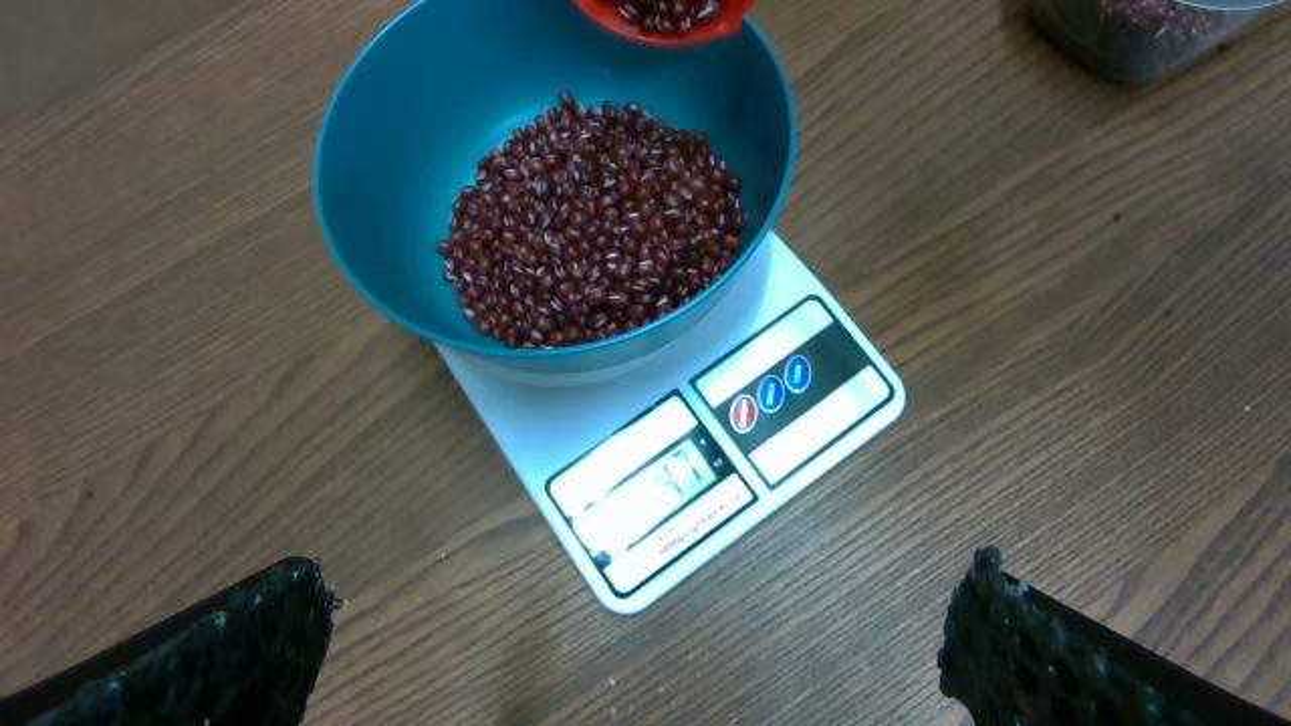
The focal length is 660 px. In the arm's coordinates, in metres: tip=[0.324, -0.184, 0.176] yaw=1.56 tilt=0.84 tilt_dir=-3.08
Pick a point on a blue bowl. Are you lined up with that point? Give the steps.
Blue bowl: at (473, 61)
Going straight down, the gripper lands at: (679, 617)
Offset right in the picture ≈ -0.083 m
Offset up in the picture ≈ 0.216 m
Picture right, in the arm's axes = (cos(yaw), sin(yaw)) = (cos(1.56), sin(1.56)) = (0.011, 1.000)
Picture up, in the arm's axes = (-sin(yaw), cos(yaw)) = (-1.000, 0.011)
Move = offset right * picture right + offset up * picture up = -0.083 * (0.011, 1.000) + 0.216 * (-1.000, 0.011) = (-0.217, -0.081) m
New position = tip + move = (0.324, -0.184) + (-0.217, -0.081) = (0.107, -0.265) m
Distance to move = sqrt((-0.217)^2 + (-0.081)^2) = 0.232 m
Lined up (within 0.02 m)? 0.232 >= 0.02, so no
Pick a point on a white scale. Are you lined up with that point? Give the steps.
White scale: at (666, 450)
Going straight down, the gripper lands at: (679, 617)
Offset right in the picture ≈ -0.005 m
Offset up in the picture ≈ 0.063 m
Picture right, in the arm's axes = (cos(yaw), sin(yaw)) = (cos(1.56), sin(1.56)) = (0.011, 1.000)
Picture up, in the arm's axes = (-sin(yaw), cos(yaw)) = (-1.000, 0.011)
Move = offset right * picture right + offset up * picture up = -0.005 * (0.011, 1.000) + 0.063 * (-1.000, 0.011) = (-0.063, -0.004) m
New position = tip + move = (0.324, -0.184) + (-0.063, -0.004) = (0.261, -0.188) m
Distance to move = sqrt((-0.063)^2 + (-0.004)^2) = 0.063 m
Lined up (within 0.02 m)? 0.063 >= 0.02, so no
